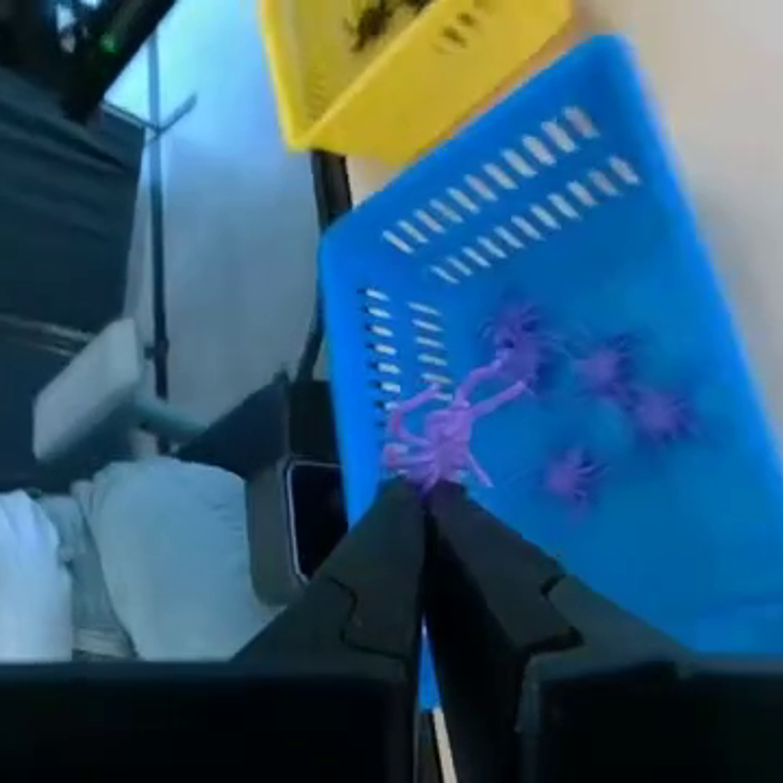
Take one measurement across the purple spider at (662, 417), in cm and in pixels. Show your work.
Physical span ≈ 2.0 cm
Edge pixels: (625, 408), (695, 425)
Span in the image = √((695 - 625)² + (425 - 408)²) = 72 px
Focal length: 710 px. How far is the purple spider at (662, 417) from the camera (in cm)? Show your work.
Distance = focal length × physical span / span in the image = 710 × 2.0 / 72 = 19.7 cm
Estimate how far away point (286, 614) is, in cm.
6.6
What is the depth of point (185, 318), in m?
2.055
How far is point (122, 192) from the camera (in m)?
2.373
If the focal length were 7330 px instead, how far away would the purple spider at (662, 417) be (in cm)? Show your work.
Distance = focal length × physical span / span in the image = 7330 × 2.0 / 72 = 203.6 cm
